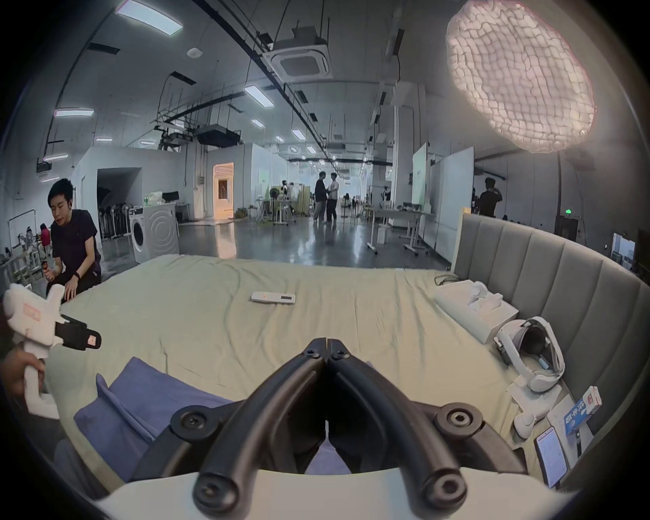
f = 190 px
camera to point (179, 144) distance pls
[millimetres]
5119 mm
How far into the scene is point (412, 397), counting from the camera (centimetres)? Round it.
30 cm
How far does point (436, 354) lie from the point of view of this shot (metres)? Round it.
0.41 m
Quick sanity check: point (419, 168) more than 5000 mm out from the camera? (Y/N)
N
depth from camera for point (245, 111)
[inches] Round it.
209 in
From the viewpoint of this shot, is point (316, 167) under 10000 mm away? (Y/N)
Y
